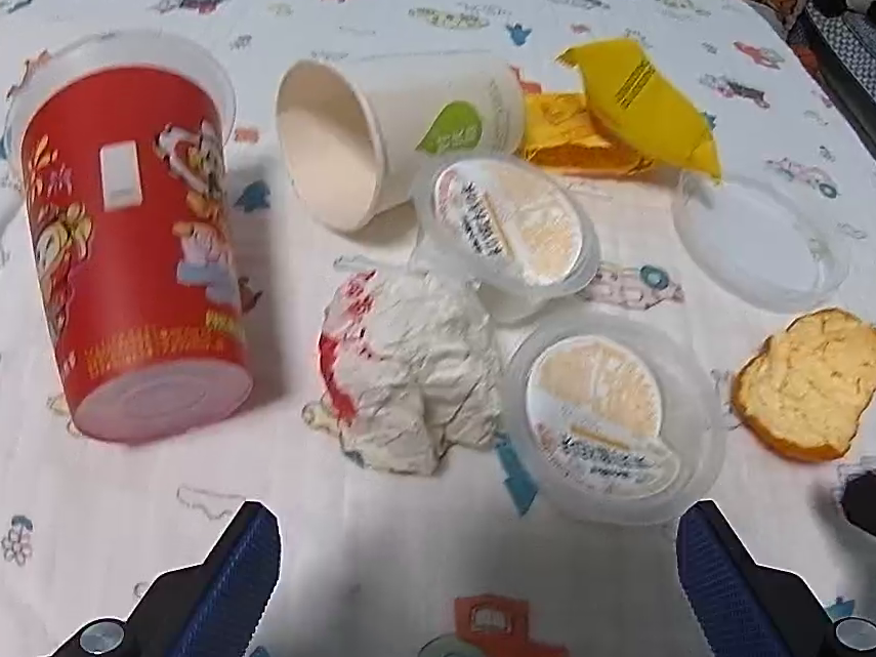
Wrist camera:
| the crumpled wrapper at (410,367) grip opening | 1.9 in |
| the red cup at (133,244) → the tipped white paper cup at (394,131) length | 3.7 in |
| farther from lens, the tipped white paper cup at (394,131) or the crumpled wrapper at (410,367) | The tipped white paper cup |
| more remote of the bread slice at (815,382) and the printed cloth at (374,623) | The bread slice |
| estimated 3D distance, the crumpled wrapper at (410,367) to the yellow wrapper at (640,100) | 6.3 in |
